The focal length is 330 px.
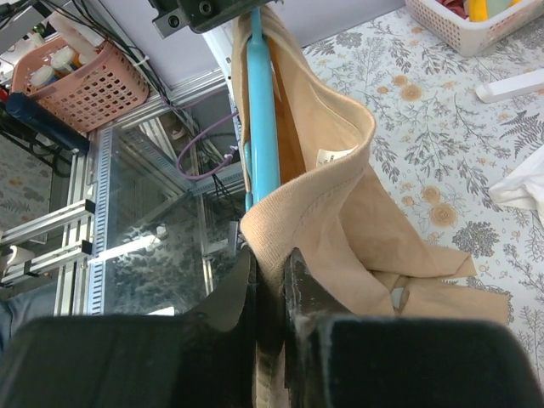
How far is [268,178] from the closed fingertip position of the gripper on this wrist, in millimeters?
32

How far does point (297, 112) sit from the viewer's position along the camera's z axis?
20.0 centimetres

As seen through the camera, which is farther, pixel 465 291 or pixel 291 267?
pixel 465 291

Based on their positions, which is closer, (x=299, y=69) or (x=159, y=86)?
(x=299, y=69)

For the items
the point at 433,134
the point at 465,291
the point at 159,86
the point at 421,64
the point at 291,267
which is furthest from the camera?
the point at 159,86

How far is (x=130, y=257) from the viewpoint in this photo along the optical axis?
694 mm

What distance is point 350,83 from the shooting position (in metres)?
0.706

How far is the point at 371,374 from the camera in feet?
0.104

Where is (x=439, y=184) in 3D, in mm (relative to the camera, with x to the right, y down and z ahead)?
(277, -40, 557)

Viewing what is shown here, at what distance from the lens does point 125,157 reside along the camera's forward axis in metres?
0.874

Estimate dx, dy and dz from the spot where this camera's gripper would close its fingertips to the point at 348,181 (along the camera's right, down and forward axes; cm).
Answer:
(3.6, -3.1, 1.3)

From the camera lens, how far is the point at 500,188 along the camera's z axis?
19.82 inches

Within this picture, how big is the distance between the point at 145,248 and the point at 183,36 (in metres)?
0.499

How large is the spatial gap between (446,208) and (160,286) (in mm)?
532

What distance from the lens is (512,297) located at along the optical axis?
45.7 centimetres

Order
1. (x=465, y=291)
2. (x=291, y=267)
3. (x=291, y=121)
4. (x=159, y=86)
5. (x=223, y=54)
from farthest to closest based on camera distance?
1. (x=159, y=86)
2. (x=223, y=54)
3. (x=465, y=291)
4. (x=291, y=121)
5. (x=291, y=267)

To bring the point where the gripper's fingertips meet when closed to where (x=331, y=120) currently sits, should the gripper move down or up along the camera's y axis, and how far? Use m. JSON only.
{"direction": "up", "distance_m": 0.068}

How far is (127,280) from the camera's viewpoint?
670 mm

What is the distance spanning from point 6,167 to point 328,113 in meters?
2.420

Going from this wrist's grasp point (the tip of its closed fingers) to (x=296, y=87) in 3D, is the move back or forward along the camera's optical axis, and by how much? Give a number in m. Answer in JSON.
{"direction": "forward", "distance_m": 0.043}

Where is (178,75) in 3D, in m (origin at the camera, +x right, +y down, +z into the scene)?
(-0.251, -0.346, 0.864)

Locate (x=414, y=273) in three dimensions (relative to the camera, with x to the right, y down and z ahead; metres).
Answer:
(0.208, 0.098, 0.495)

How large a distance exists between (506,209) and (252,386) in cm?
55.4

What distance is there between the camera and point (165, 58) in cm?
81.3

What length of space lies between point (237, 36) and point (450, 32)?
0.602 meters

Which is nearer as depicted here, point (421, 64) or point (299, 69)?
point (299, 69)

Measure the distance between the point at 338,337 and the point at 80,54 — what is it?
1016mm
